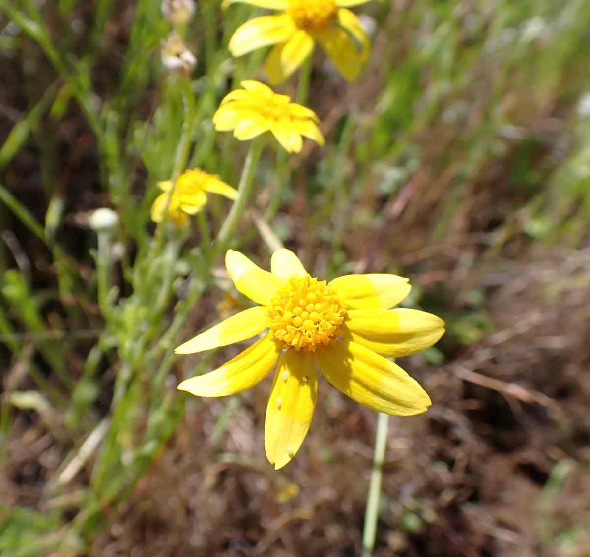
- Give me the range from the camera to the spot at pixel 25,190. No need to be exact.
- 24 cm
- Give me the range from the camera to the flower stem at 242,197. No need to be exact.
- 15 cm
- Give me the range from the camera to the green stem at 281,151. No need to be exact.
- 18 cm
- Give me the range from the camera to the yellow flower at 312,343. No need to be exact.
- 14 cm
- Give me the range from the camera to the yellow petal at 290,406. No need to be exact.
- 14 cm
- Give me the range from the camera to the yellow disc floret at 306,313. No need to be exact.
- 14 cm
